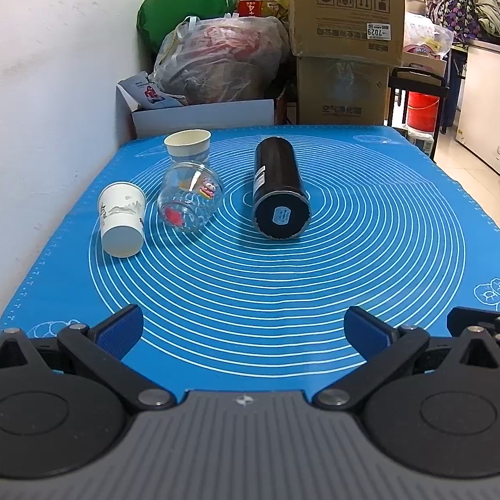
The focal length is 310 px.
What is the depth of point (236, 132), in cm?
69.0
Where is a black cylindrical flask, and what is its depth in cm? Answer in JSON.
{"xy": [279, 189], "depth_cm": 33.4}
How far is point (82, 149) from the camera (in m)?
0.524
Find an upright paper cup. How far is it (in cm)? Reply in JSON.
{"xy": [187, 144], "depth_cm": 41.4}
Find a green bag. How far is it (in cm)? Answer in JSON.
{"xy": [186, 5], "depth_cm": 66.9}
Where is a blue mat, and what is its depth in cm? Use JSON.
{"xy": [285, 295], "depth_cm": 29.6}
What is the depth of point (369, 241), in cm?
35.2
